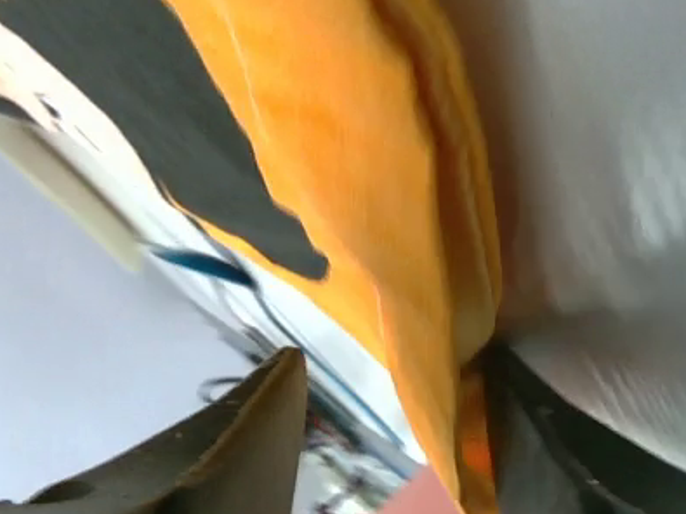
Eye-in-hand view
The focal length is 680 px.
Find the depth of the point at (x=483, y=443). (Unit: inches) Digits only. 5.5
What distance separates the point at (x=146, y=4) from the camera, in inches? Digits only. 5.3
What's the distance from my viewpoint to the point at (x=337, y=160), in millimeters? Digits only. 100
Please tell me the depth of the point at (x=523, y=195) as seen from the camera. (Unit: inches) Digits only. 3.5
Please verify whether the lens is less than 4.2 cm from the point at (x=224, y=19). No
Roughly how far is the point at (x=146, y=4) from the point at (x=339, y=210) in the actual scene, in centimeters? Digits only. 6.3
